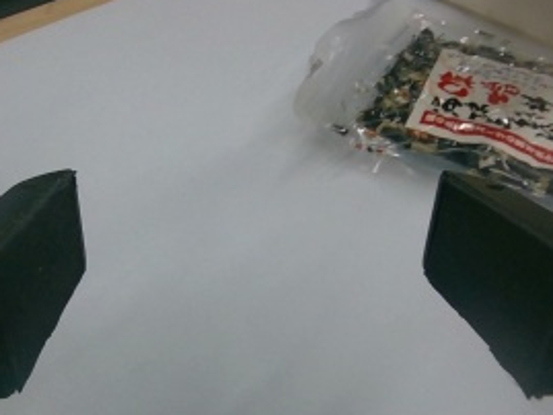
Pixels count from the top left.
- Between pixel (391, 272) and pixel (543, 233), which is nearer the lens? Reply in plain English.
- Pixel (543, 233) is nearer.
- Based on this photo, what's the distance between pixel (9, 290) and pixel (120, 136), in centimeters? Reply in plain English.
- They're about 22.3 cm apart.
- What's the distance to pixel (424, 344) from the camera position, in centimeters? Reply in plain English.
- 20.5 cm from the camera.
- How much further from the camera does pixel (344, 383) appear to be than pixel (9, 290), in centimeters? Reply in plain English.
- Approximately 12.3 cm.
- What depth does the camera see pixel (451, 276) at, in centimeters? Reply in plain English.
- 9.9 cm, roughly.
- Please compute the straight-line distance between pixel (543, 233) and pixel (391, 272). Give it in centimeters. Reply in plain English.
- Just about 15.1 cm.
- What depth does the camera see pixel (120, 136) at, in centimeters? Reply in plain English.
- 27.5 cm or so.
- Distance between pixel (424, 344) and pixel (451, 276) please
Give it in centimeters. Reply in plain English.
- That's roughly 12.0 cm.
